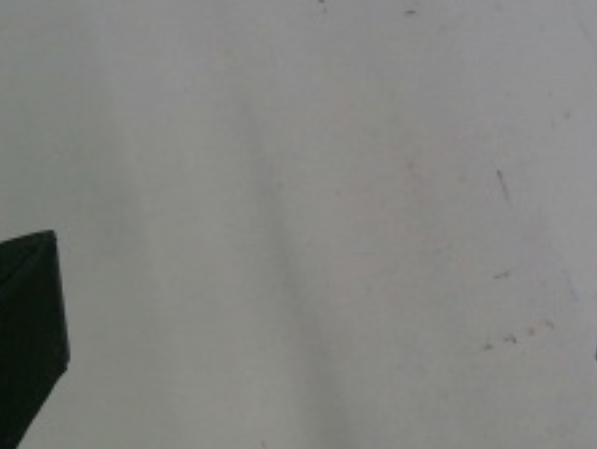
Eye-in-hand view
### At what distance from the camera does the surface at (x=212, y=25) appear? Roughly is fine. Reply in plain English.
Looks like 10 in.

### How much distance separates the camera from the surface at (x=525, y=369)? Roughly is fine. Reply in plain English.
It's roughly 10 in from the lens.

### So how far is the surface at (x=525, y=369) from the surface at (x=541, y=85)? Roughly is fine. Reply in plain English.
roughly 5 in

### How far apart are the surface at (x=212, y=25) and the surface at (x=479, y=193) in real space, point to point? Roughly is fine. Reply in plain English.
The distance is about 6 in.

